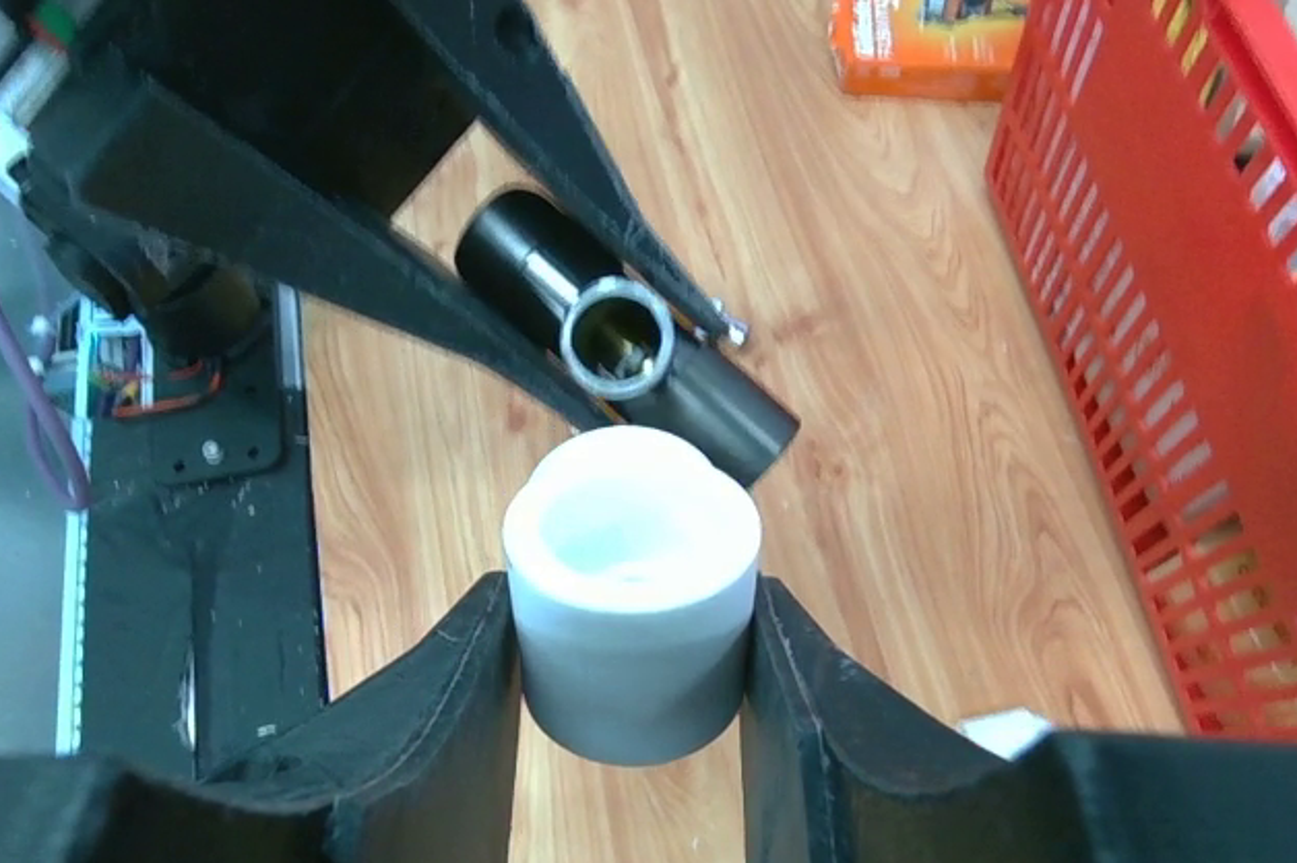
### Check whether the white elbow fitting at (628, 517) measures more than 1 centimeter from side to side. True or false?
true

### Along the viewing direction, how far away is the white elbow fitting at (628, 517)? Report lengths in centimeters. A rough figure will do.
12 centimeters

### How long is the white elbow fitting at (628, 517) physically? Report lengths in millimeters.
47 millimeters

